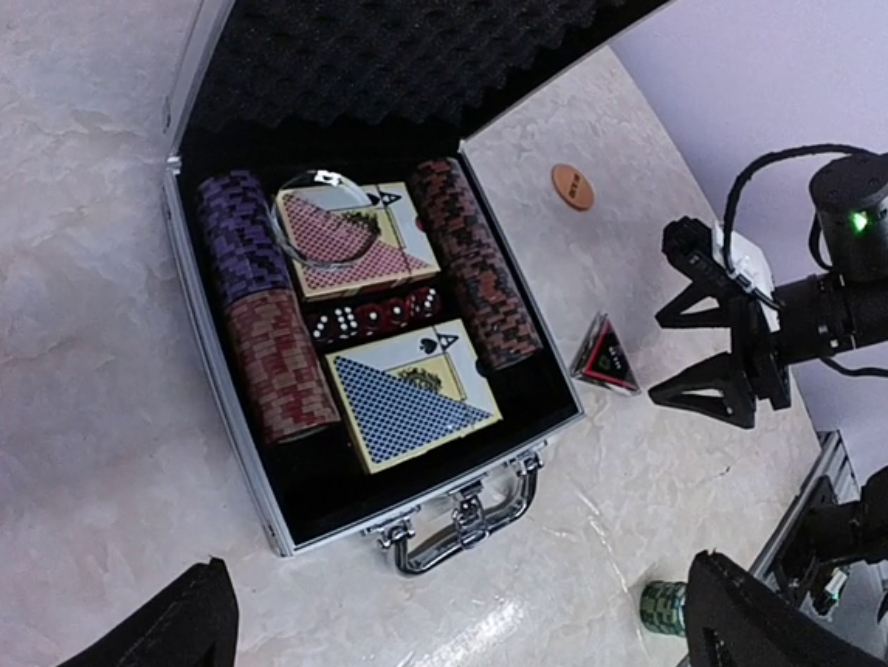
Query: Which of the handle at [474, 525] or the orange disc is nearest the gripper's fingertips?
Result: handle
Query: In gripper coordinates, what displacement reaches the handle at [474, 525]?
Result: 13 mm to the right, 139 mm down and 149 mm forward
